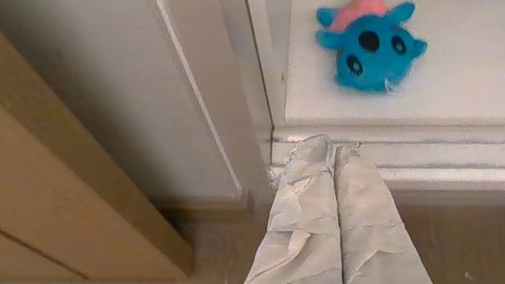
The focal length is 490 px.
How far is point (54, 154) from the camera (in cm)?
35.7
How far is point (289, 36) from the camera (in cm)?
78.8
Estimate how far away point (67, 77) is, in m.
0.444
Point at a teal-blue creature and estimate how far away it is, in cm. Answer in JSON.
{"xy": [375, 47], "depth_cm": 67.6}
